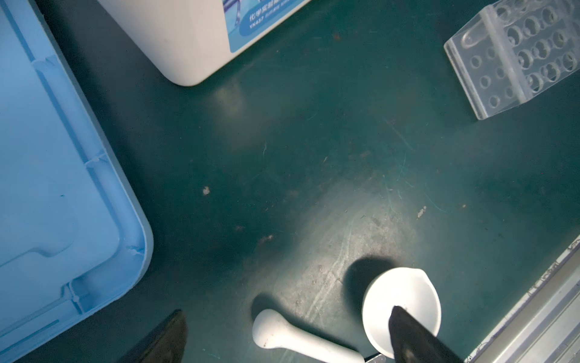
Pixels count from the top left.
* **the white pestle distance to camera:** 15.0 cm
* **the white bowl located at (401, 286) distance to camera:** 16.2 cm
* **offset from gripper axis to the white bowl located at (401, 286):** 9.4 cm right, 4.3 cm down
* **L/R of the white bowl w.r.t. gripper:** Right
